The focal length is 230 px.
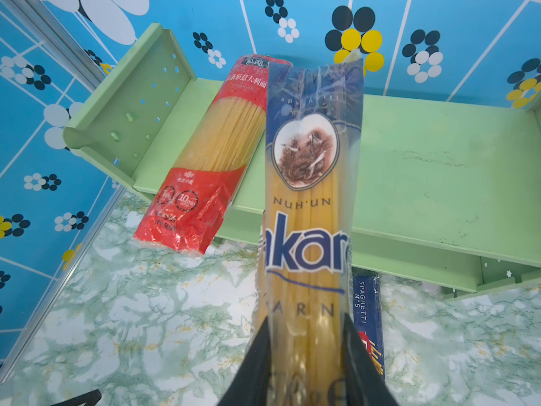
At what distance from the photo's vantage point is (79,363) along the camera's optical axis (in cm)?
52.1

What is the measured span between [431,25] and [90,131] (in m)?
0.459

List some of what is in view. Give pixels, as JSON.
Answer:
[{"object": "blue-and-yellow bag", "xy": [312, 175]}]

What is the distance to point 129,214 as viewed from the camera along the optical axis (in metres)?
0.655

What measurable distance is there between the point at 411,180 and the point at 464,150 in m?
0.079

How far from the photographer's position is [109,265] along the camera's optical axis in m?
0.603

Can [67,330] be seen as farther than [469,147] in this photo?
Yes

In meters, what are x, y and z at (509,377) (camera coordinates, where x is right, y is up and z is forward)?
(0.411, -0.283, 0.338)

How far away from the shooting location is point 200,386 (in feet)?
1.478

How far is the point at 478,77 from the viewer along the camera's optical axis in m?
0.324

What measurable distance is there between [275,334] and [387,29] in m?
0.423

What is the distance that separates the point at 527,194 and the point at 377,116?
18.4 cm

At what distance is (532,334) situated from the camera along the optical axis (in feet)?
1.151

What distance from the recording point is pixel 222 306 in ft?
1.642

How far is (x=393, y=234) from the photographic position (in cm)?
21.9

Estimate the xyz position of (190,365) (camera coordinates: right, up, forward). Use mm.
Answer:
(-148, -292, 469)

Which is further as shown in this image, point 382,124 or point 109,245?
point 109,245

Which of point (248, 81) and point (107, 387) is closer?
point (248, 81)
